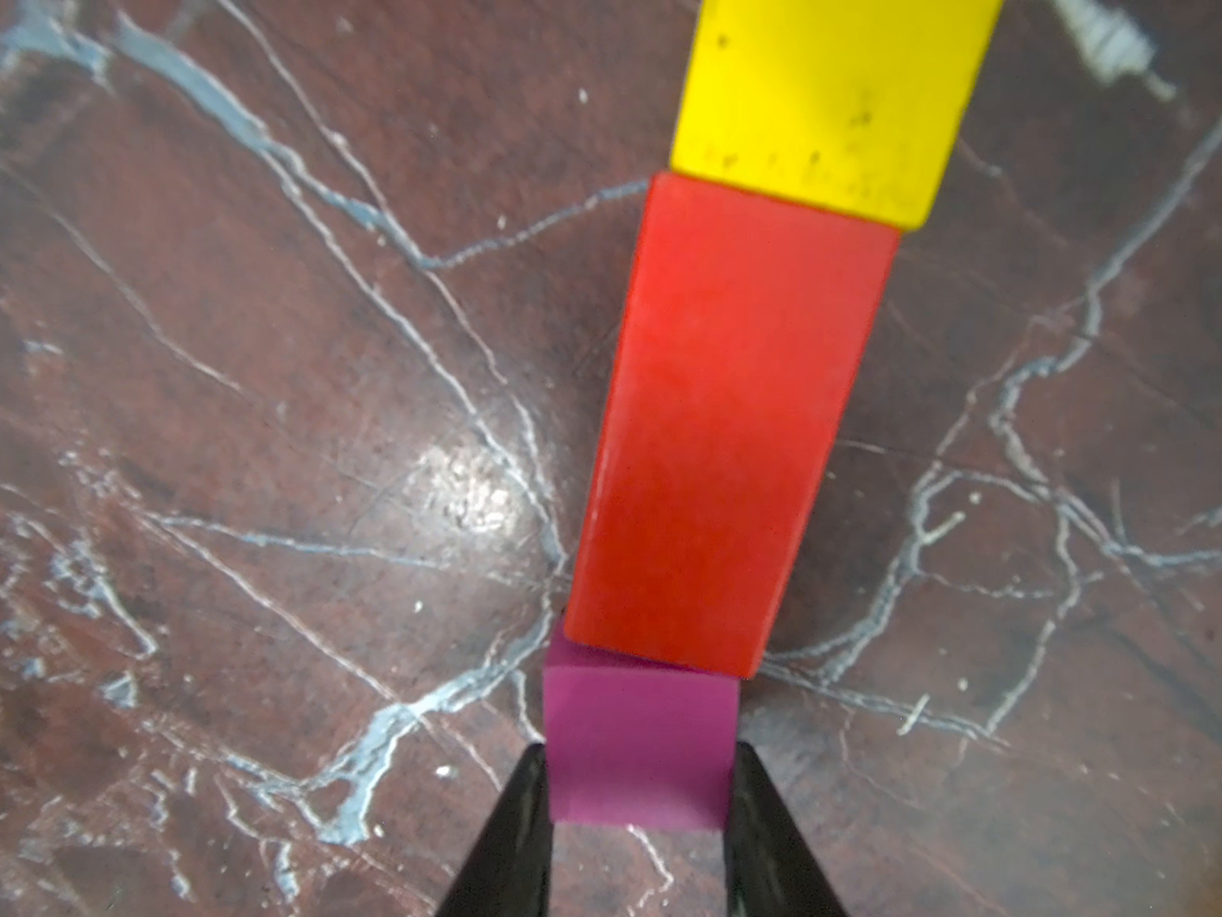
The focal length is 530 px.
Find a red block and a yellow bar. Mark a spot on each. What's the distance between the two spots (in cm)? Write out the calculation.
Red block: pixel (754, 293), depth ~ 6.2 cm
Yellow bar: pixel (828, 90), depth ~ 5.6 cm
Difference across the image ~ 1.9 cm
Depth difference = 6.2 - 5.6 = 0.6 cm
Distance = sqrt(difference across the image**2 + depth difference**2) = sqrt(1.9**2 + 0.6**2) = 2.0 cm
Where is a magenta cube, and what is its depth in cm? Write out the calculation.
Position in the image: (639, 721)
Opposite edges: (543, 721), (735, 734)
Apparent size = sqrt((735 - 543)**2 + (734 - 721)**2) = 192 px
Physical size ~ 3.0 cm
Distance = focal length * physical size / apparent size = 530 * 3.0 / 192 = 8.3 cm
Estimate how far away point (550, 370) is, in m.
0.082
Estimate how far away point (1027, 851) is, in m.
0.108
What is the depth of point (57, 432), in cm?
8.9
